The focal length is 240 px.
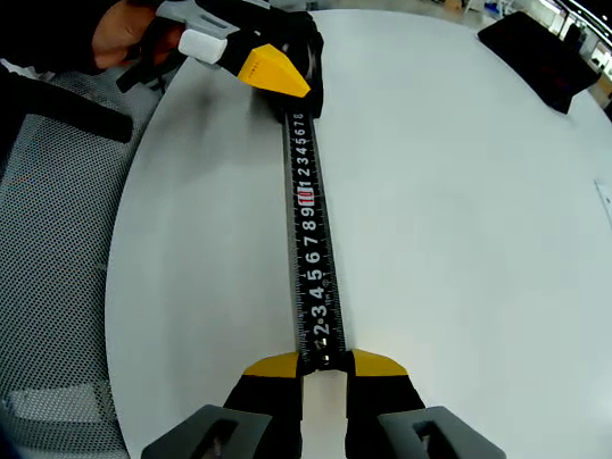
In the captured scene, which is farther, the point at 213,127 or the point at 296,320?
the point at 213,127

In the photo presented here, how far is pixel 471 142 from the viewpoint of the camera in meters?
0.163

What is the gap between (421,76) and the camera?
199mm

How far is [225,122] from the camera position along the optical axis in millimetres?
198

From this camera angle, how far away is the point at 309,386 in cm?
11.6

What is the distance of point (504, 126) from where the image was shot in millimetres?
168

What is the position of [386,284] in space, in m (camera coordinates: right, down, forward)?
(0.047, 0.032, 0.133)

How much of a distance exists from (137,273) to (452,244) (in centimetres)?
23.0

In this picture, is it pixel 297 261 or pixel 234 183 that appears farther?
pixel 234 183

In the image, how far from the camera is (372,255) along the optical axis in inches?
5.53

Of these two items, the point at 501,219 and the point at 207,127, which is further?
the point at 207,127

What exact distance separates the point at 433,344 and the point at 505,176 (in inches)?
5.94

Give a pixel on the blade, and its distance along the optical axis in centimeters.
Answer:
(309, 250), 12.9 centimeters

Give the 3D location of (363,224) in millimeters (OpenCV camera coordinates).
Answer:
(36, -3, 148)

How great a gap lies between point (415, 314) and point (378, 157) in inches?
4.39

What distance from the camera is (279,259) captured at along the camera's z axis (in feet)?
0.478

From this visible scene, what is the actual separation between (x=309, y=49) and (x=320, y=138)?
80mm

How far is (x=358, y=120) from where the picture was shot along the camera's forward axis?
181mm
